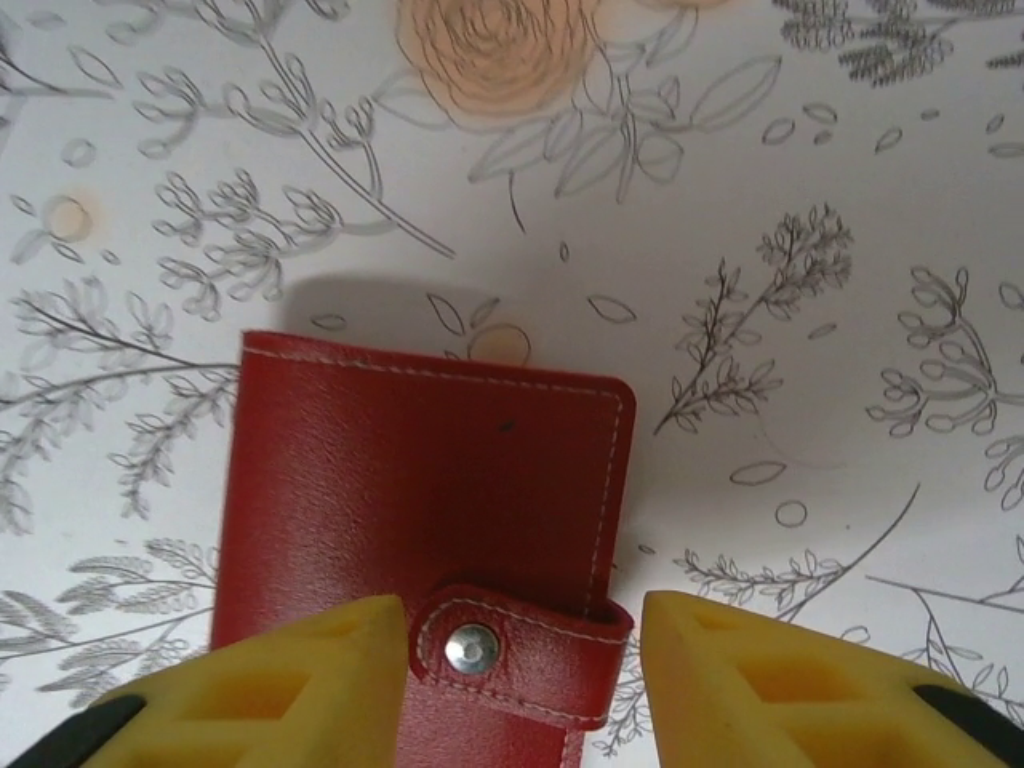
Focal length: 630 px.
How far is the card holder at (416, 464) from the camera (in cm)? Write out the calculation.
Actual size ≈ 7.4 cm
Opposite edges: (221, 534), (608, 585)
Size in pixels = √((608 - 221)² + (585 - 534)²) = 390 px
Depth = focal length · actual size / size in pixels = 630 · 7.4 / 390 = 12.0 cm
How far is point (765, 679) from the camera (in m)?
0.07
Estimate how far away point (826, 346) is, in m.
0.12
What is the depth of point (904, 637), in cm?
13.0
